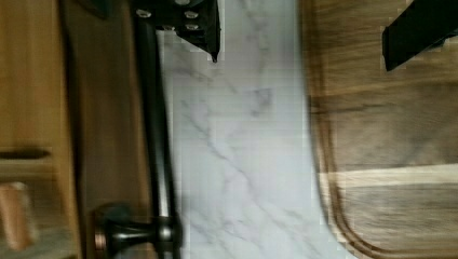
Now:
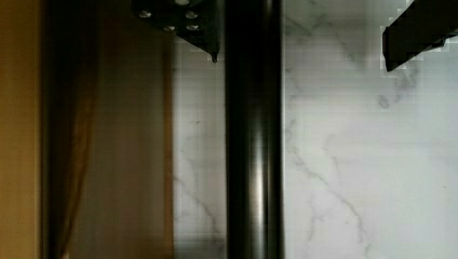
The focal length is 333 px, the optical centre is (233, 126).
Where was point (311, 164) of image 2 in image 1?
[220, 152]
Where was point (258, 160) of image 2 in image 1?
[159, 144]
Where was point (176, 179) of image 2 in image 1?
hidden
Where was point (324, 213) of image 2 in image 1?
[229, 178]
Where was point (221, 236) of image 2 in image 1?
[176, 196]
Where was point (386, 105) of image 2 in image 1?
[256, 115]
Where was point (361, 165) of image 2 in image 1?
[247, 150]
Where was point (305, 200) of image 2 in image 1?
[218, 172]
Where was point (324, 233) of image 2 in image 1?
[230, 189]
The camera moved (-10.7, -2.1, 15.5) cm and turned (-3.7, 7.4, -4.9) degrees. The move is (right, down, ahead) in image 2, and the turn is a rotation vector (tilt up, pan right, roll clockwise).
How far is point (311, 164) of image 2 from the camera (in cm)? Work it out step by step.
In image 1: (220, 152)
Lens distortion: small
With the camera's turn undone = (220, 152) rotated by (3.7, -7.4, 4.9) degrees = (175, 128)
Shift in x = 175 - 311 = -136 px
Pixels from centre = 175 - 233 = -58 px
Depth = (focal length × move right - pixels from centre × move ahead) / shift = (333 × (-10.7) - (-58) × 15.5) / (-136) = (-3563.1 - (-899)) / (-136) = -2664.1 / (-136) = 19.6 cm
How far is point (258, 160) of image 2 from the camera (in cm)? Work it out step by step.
In image 1: (159, 144)
Lens distortion: small
With the camera's turn undone = (159, 144) rotated by (3.7, -7.4, 4.9) degrees = (112, 114)
Shift in x = 112 - 258 = -146 px
Pixels from centre = 112 - 233 = -121 px
Depth = (focal length × move right - pixels from centre × move ahead) / shift = (333 × (-10.7) - (-121) × 15.5) / (-146) = (-3563.1 - (-1875.5)) / (-146) = -1687.6 / (-146) = 11.6 cm
